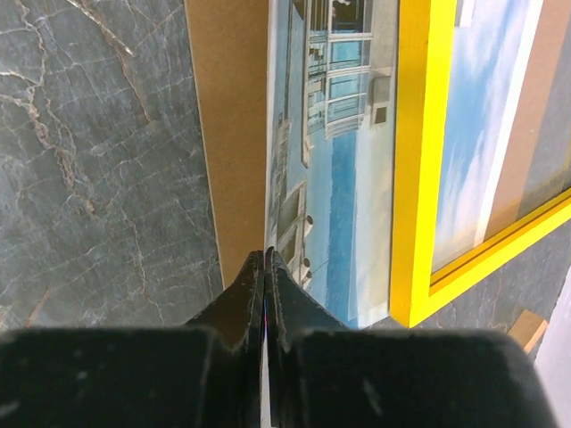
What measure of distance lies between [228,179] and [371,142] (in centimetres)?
9.2

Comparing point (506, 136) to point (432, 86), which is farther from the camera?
point (506, 136)

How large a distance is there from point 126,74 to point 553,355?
0.714m

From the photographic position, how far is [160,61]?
156 millimetres

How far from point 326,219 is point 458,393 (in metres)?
0.200

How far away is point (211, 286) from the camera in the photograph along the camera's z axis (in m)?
0.212

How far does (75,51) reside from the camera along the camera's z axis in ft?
0.453

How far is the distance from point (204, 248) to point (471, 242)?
251 millimetres

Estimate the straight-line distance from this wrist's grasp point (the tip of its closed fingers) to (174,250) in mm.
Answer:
63

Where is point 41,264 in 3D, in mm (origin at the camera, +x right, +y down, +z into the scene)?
(-104, 21, 158)

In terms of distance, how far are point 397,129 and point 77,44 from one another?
0.173 meters

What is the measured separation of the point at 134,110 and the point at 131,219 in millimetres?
49

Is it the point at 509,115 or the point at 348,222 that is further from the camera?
the point at 509,115

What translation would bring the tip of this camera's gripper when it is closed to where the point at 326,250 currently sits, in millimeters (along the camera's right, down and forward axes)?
(34, 5, 92)

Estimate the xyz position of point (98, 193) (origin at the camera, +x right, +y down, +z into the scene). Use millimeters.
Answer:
(-80, -9, 161)

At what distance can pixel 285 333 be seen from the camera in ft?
0.239

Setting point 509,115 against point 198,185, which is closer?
point 198,185

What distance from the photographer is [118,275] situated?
7.05 inches

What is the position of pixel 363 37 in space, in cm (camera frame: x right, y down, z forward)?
(4.0, -9.1, 19.9)

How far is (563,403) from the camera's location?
0.612 metres

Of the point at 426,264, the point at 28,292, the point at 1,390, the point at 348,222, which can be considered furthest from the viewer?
the point at 426,264

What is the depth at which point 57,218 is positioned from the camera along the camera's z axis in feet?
0.509

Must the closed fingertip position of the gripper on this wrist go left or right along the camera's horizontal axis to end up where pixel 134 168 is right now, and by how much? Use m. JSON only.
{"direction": "left", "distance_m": 0.058}

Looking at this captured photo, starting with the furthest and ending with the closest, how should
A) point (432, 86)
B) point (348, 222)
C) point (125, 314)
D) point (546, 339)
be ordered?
point (546, 339) > point (348, 222) > point (432, 86) > point (125, 314)

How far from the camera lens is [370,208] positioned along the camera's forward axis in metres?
0.252

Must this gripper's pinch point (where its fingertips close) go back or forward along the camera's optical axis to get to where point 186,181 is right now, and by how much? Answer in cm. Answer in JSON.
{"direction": "forward", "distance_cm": 3.2}

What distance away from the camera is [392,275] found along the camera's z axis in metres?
0.286
